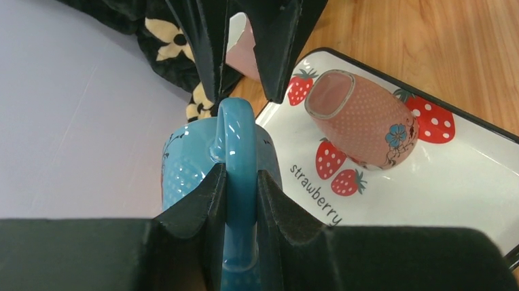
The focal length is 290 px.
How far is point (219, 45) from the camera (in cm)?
15.4
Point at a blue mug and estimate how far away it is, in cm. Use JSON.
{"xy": [232, 144], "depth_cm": 13.3}
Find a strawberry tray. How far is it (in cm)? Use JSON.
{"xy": [456, 186], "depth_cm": 25.6}
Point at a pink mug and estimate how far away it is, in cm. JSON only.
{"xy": [366, 123], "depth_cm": 26.2}
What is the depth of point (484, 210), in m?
0.235
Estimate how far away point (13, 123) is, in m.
0.511
